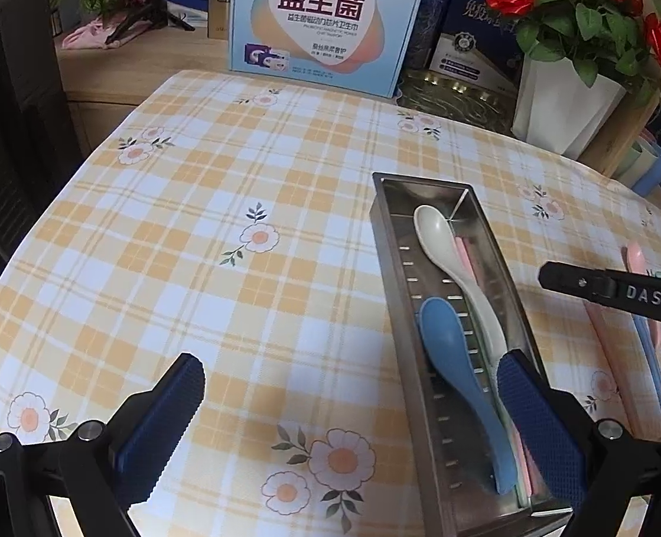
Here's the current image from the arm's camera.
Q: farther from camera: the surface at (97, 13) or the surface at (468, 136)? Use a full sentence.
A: From the camera's viewpoint, the farther of the surface at (97, 13) and the surface at (468, 136) is the surface at (97, 13).
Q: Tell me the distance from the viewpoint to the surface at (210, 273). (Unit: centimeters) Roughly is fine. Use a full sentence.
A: The surface at (210, 273) appears at a camera distance of 27 centimeters.
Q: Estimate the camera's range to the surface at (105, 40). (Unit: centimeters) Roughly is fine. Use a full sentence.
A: The z-distance from the camera to the surface at (105, 40) is 56 centimeters.
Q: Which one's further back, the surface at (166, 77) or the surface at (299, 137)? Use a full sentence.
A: When the surface at (166, 77) and the surface at (299, 137) are compared by camera distance, the farther is the surface at (166, 77).
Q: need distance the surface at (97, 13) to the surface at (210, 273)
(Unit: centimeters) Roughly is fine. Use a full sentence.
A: The direct distance between the surface at (97, 13) and the surface at (210, 273) works out to 80 centimeters.
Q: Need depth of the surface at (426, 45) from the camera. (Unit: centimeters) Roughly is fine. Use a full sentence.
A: By my estimate, the surface at (426, 45) is 56 centimeters from the camera.
